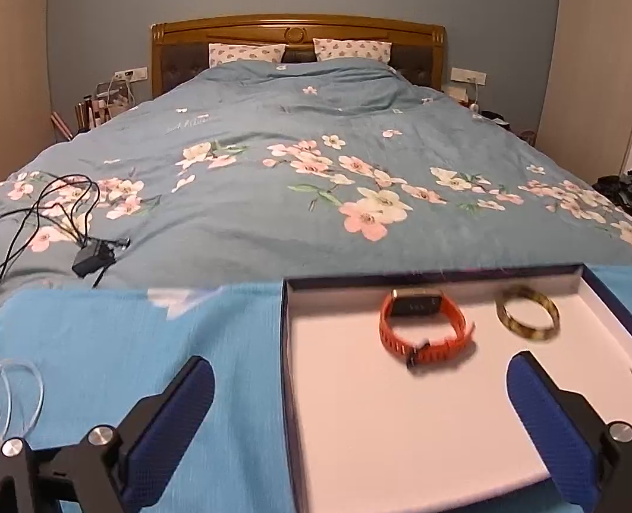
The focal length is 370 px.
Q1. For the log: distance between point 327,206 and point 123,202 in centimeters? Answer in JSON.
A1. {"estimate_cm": 45.3}

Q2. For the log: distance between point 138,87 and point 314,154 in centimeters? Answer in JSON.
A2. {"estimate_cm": 195.2}

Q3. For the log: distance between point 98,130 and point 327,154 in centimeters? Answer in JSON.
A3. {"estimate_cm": 88.2}

